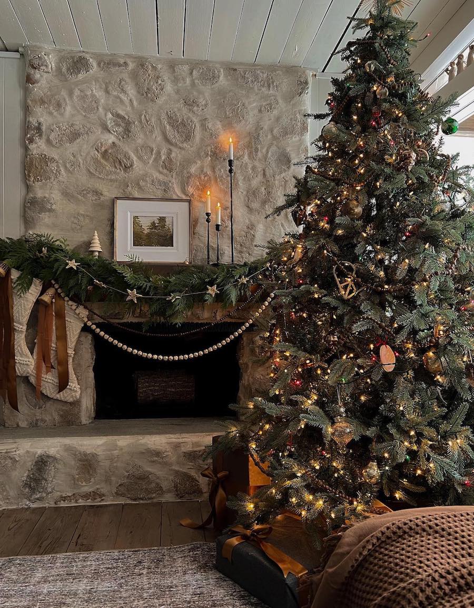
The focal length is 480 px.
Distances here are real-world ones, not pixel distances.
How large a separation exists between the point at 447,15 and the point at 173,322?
6.84ft

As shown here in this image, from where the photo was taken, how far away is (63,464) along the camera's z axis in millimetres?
2410

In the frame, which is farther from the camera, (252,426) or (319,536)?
(252,426)

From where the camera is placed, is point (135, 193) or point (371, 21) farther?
point (135, 193)

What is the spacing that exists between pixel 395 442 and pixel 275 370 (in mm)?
577

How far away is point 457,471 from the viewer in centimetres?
158

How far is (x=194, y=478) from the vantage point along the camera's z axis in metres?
2.50

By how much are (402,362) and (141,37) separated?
89.0 inches

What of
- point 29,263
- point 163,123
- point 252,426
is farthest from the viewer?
point 163,123

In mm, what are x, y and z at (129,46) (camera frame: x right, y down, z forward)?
(-615, -1479, 2766)

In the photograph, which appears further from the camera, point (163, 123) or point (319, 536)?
point (163, 123)

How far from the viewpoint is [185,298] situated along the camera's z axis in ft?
8.07

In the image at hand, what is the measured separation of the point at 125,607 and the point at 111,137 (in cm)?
240

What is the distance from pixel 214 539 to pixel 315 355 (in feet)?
3.09

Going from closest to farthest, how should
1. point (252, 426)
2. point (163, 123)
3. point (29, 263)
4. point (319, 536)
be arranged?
1. point (319, 536)
2. point (252, 426)
3. point (29, 263)
4. point (163, 123)

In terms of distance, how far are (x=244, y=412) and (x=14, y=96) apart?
2.25 meters

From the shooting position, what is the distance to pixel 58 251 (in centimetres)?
242

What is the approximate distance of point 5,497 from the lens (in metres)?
2.36

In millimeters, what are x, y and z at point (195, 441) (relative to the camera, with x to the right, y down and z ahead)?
(-218, 717, 2512)

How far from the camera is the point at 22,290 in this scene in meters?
2.47

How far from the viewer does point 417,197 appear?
1.65m

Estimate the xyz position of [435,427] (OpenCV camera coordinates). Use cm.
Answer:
(66, 41, 161)

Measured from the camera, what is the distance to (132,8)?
8.00ft
